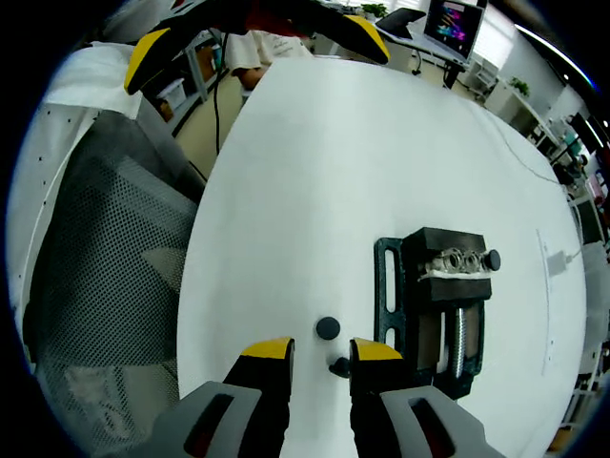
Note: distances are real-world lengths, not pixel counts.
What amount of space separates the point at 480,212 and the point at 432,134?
0.490 feet

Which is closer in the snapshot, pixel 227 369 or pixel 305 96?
pixel 227 369

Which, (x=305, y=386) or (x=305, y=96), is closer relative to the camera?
(x=305, y=386)

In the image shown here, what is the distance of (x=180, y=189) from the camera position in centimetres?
25.9

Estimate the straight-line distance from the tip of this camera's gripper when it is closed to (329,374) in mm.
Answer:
53

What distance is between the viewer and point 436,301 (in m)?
0.13

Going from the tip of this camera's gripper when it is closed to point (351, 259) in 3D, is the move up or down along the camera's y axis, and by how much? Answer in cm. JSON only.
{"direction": "up", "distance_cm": 4.7}

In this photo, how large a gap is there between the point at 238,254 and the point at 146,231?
0.10 metres

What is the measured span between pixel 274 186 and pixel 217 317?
13.9 centimetres

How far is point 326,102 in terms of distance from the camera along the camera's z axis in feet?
0.86

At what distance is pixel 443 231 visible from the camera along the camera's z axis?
14.7 centimetres

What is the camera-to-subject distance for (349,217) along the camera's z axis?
0.635 ft

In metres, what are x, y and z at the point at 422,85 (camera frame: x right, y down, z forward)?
(0.272, -0.397, 0.339)

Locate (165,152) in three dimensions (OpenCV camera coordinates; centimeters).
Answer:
(-20.4, -12.3, 19.9)

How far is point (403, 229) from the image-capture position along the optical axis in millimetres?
192

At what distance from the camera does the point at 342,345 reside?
0.15 metres

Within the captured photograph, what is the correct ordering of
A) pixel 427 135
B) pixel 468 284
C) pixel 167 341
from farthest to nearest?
pixel 427 135, pixel 167 341, pixel 468 284

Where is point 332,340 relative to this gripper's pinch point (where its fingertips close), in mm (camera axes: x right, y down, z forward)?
(10, 19, 29)

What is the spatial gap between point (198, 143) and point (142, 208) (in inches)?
55.42

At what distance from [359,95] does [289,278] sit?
322 millimetres

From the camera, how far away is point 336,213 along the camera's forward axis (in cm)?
19.4

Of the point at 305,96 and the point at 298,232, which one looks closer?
the point at 298,232

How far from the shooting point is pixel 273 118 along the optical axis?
242 millimetres

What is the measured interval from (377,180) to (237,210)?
15.4 centimetres

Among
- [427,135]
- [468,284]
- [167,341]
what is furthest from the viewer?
[427,135]

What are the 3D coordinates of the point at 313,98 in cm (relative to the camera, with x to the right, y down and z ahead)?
(-0.3, -23.2, 26.6)

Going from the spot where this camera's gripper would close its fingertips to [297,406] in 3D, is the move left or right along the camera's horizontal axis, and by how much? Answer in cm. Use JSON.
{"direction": "left", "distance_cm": 1.9}
